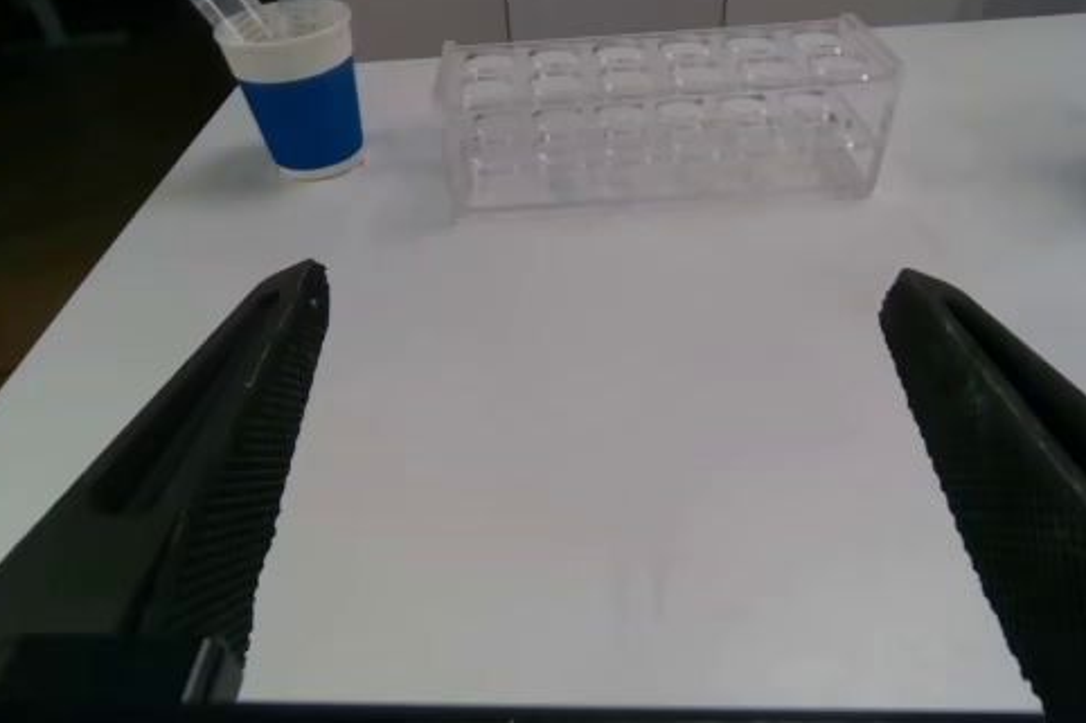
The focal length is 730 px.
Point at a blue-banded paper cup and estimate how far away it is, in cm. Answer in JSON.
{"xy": [291, 70], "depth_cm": 40.7}
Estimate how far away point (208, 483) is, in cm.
7.8
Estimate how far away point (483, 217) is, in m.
0.41
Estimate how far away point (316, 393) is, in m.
0.32
